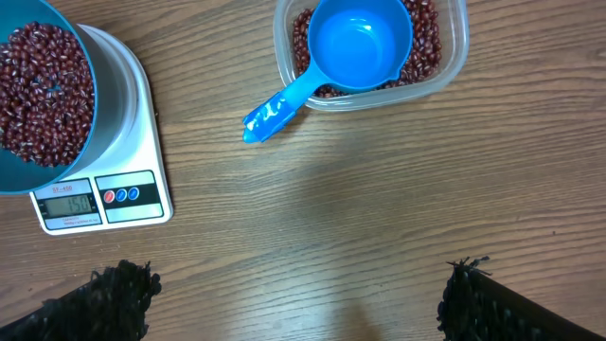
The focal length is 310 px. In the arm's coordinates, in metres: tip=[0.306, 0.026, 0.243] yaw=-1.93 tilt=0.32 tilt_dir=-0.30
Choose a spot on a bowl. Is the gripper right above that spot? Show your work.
Bowl: pixel (453, 20)
Spot straight below the gripper: (305, 175)
Gap right in the picture: about 0.125 m
Gap up in the picture: about 0.143 m
Picture right, in the arm's axes = (cos(yaw), sin(yaw)) = (cos(-1.93), sin(-1.93)) = (-0.352, -0.936)
Picture up, in the arm's axes = (-sin(yaw), cos(yaw)) = (0.936, -0.352)
Move = gap right * picture right + gap up * picture up = 0.125 * (-0.352, -0.936) + 0.143 * (0.936, -0.352) = (0.090, -0.167) m
Goal = tip + move = (0.306, 0.026) + (0.090, -0.167) = (0.396, -0.141) m
Length of the move = sqrt(0.090^2 + (-0.167)^2) = 0.190 m
Lined up (within 0.02 m)? 0.190 >= 0.02, so no
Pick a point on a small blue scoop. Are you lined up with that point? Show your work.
Small blue scoop: pixel (361, 28)
Spot straight below the gripper: (305, 175)
Gap right in the picture: about 0.051 m
Gap up in the picture: about 0.145 m
Picture right, in the arm's axes = (cos(yaw), sin(yaw)) = (cos(-1.93), sin(-1.93)) = (-0.352, -0.936)
Picture up, in the arm's axes = (-sin(yaw), cos(yaw)) = (0.936, -0.352)
Move = gap right * picture right + gap up * picture up = 0.051 * (-0.352, -0.936) + 0.145 * (0.936, -0.352) = (0.118, -0.099) m
Goal = tip + move = (0.306, 0.026) + (0.118, -0.099) = (0.424, -0.073) m
Length of the move = sqrt(0.118^2 + (-0.099)^2) = 0.154 m
Lined up (within 0.02 m)? 0.154 >= 0.02, so no
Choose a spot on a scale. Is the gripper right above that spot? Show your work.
Scale: pixel (115, 195)
Spot straight below the gripper: (305, 175)
Gap right in the picture: about -0.211 m
Gap up in the picture: about -0.022 m
Picture right, in the arm's axes = (cos(yaw), sin(yaw)) = (cos(-1.93), sin(-1.93)) = (-0.352, -0.936)
Picture up, in the arm's axes = (-sin(yaw), cos(yaw)) = (0.936, -0.352)
Move = gap right * picture right + gap up * picture up = -0.211 * (-0.352, -0.936) + (-0.022) * (0.936, -0.352) = (0.054, 0.205) m
Goal = tip + move = (0.306, 0.026) + (0.054, 0.205) = (0.360, 0.231) m
Length of the move = sqrt(0.054^2 + 0.205^2) = 0.212 m
Lined up (within 0.02 m)? 0.212 >= 0.02, so no
